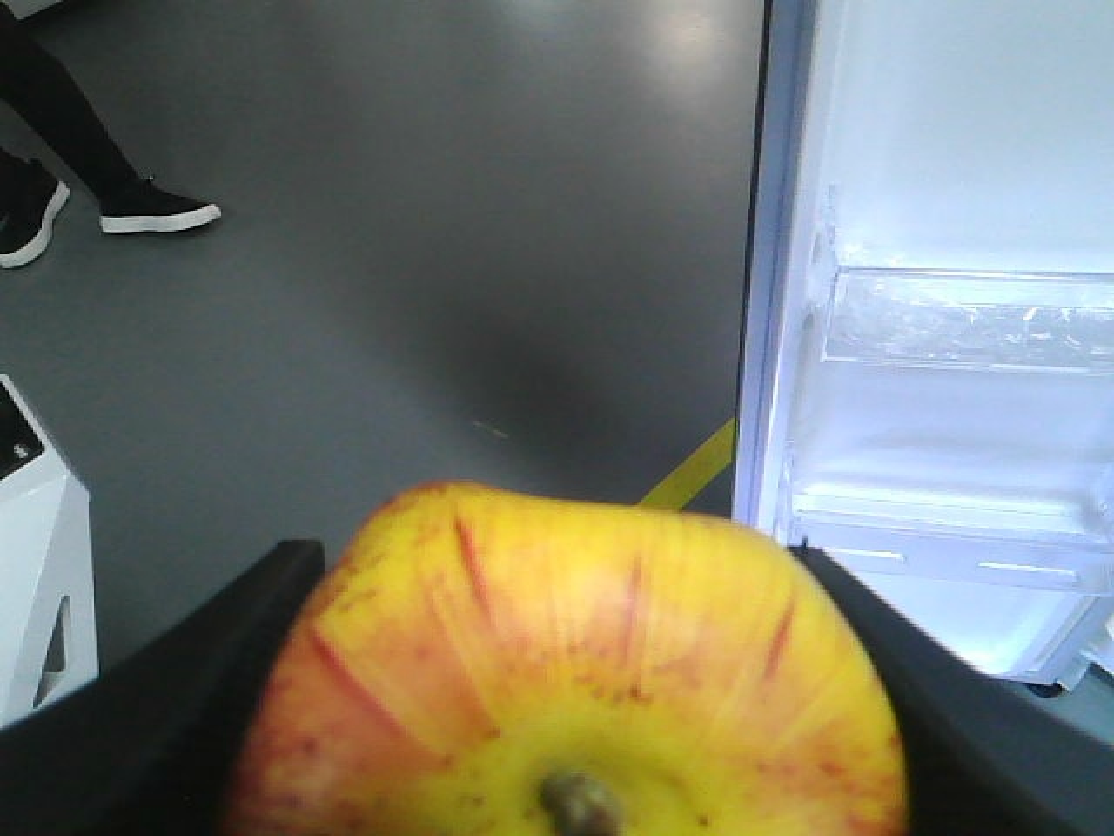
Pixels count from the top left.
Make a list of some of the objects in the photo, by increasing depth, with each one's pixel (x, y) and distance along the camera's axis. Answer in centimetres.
1. clear plastic drawer cabinet: [47, 629], 52.3 cm
2. clear plastic drawer cabinet: [926, 385], 66.9 cm
3. black shoe: [141, 206], 191.2 cm
4. black shoe: [26, 227], 192.5 cm

